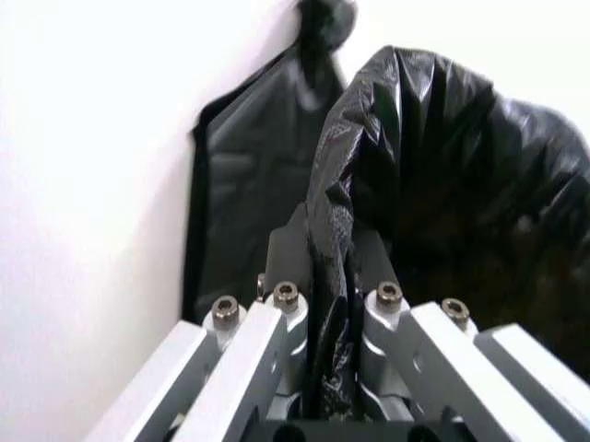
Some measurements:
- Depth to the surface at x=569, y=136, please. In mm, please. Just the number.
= 188
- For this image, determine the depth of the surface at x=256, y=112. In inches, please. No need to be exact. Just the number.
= 14
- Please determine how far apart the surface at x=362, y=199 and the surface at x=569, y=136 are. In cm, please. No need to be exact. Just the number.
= 16
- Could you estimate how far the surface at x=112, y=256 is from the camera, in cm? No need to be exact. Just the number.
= 32
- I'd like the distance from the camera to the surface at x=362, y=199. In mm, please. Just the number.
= 133
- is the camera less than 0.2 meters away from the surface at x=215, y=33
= no
